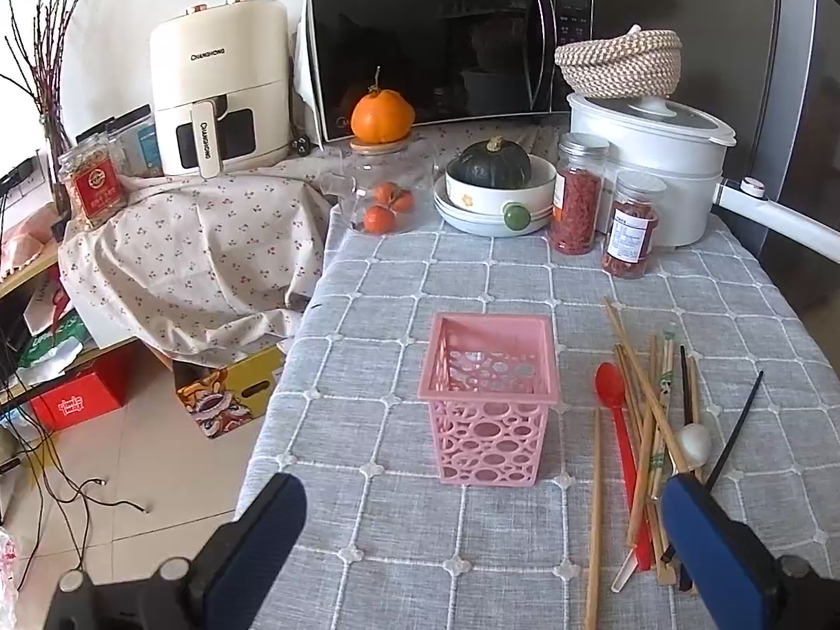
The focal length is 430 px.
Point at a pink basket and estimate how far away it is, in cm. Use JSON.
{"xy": [490, 370], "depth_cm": 29.5}
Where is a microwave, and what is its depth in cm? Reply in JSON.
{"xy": [464, 41], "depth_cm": 50.4}
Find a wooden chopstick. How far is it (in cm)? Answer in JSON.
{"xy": [597, 445], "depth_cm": 31.6}
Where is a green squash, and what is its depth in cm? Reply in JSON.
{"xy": [498, 162], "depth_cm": 50.4}
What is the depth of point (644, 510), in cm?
27.3
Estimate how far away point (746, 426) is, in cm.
32.9
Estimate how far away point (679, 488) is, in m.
0.098
